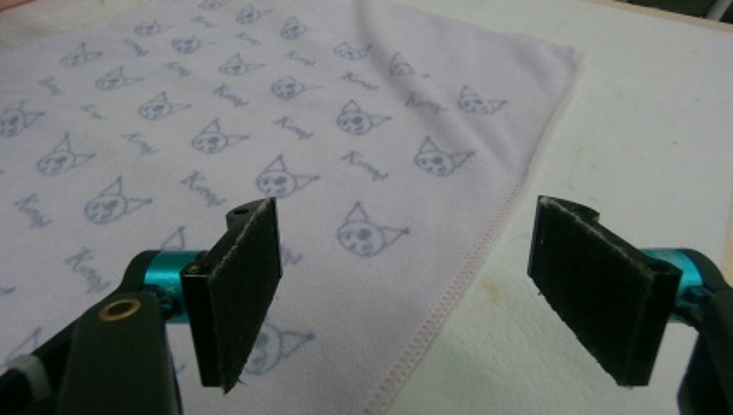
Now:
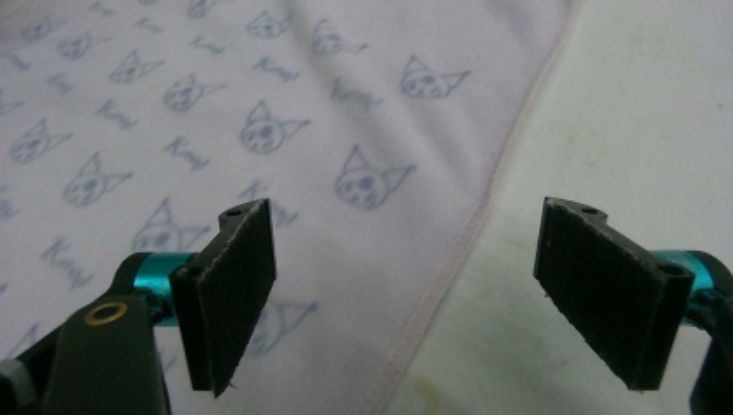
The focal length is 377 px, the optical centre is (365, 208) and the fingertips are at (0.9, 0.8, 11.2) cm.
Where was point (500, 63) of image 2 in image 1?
[528, 98]
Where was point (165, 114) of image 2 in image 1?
[273, 99]
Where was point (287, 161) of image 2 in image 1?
[376, 142]
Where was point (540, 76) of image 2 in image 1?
[556, 110]
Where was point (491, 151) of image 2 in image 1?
[526, 150]
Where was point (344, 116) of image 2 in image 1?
[418, 117]
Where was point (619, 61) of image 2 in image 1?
[609, 108]
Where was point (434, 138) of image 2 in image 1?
[485, 138]
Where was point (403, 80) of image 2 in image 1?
[459, 100]
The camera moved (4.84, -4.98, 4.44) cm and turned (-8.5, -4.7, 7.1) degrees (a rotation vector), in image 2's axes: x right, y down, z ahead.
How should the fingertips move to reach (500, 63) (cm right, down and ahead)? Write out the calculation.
Match in image 1: (528, 98)
Lens distortion: small
Without the rotation = (528, 98) rotated by (8.5, 4.7, -7.1) degrees = (558, 4)
Disparity in y = 4 − 63 = -59 px
Pixels from centre = 4 − 208 = -204 px
Depth = (focal length × move down − pixels from centre × move ahead) ÷ disparity = (377 × (-4.98) − (-204) × 4.44) ÷ (-59) = (-1877.46 − (-905.76)) ÷ (-59) = -971.7 ÷ (-59) = 16.5 cm
Right of the camera = (x − centre x) × depth ÷ focal length = (500 − 365) × 16.5 ÷ 377 = 5.9 cm
Down from the camera = (y − centre y) × depth ÷ focal length = (63 − 208) × 16.5 ÷ 377 = -6.3 cm
From the fingertips = (right, down, depth) − fingertips = (5.9, -6.3, 16.5) − (0.9, 0.8, 11.2) = (5.0, -7.1, 5.3) cm
If I closed now, would that point be between the fingertips? no
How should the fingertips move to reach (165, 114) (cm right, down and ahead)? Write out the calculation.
Match in image 1: (273, 99)
Lens distortion: small
Without the rotation = (273, 99) rotated by (8.5, 4.7, -7.1) degrees = (285, 49)
Disparity in x = 285 − 165 = 120 px
Pixels from centre = 285 − 365 = -80 px
Depth = (focal length × move right − pixels from centre × move ahead) ÷ disparity = (377 × 4.84 − (-80) × 4.44) ÷ 120 = (1824.68 − (-355.2)) ÷ 120 = 2179.88 ÷ 120 = 18.2 cm
Right of the camera ≈ -9.8 cm
Down from the camera ≈ -4.6 cm
From the fingertips = (right, down, depth) − fingertips = (-9.8, -4.6, 18.2) − (0.9, 0.8, 11.2) = (-10.7, -5.4, 7.0) cm
If I closed now, would that point be between the fingertips? no
